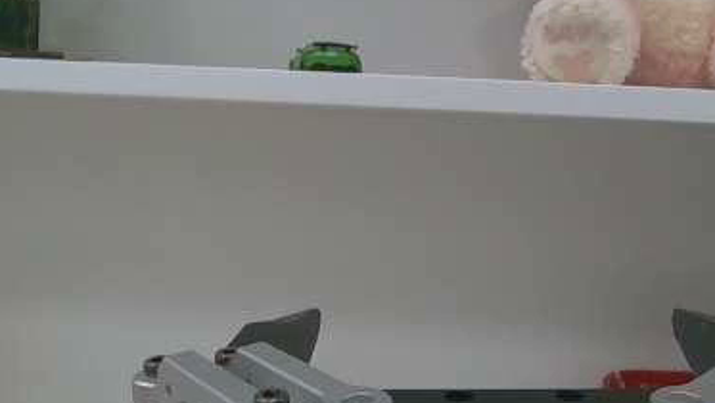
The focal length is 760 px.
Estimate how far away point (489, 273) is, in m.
0.656
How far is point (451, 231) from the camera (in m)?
0.656
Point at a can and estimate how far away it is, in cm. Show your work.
Pixel: (322, 54)
Edge pixels: (294, 56), (357, 56)
Size in the image = 357 − 294 = 63 px
Actual size ≈ 4.1 cm
Distance from the camera = focal length × actual size / size in the image = 760 × 4.1 / 63 = 49.5 cm
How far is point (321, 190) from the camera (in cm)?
66.0
